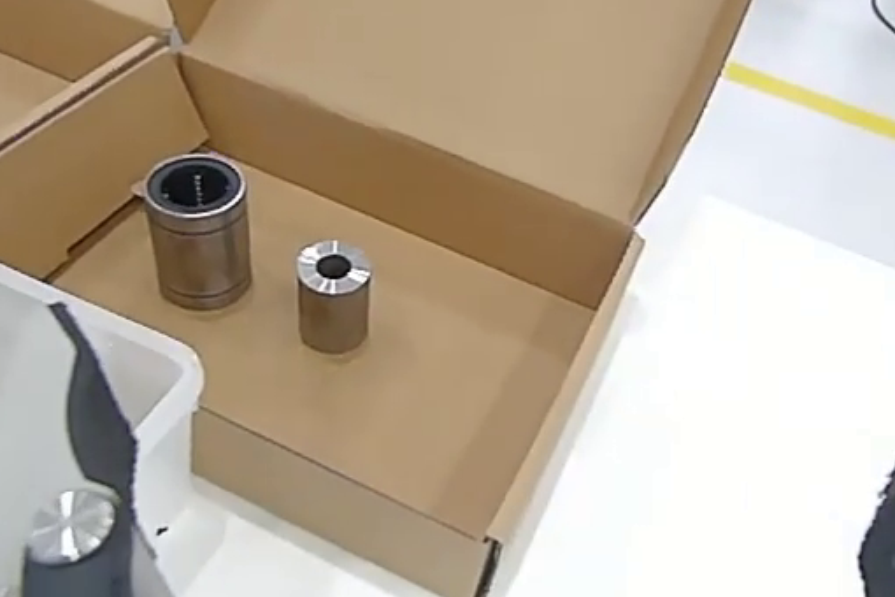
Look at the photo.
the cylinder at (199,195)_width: 47 millimetres
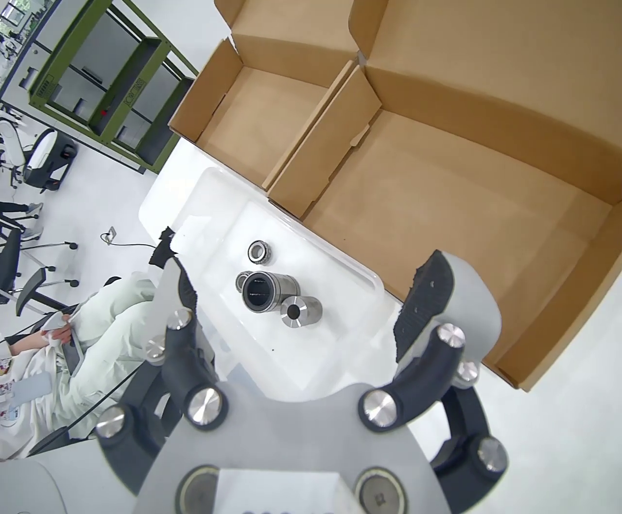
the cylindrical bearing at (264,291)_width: 44 millimetres
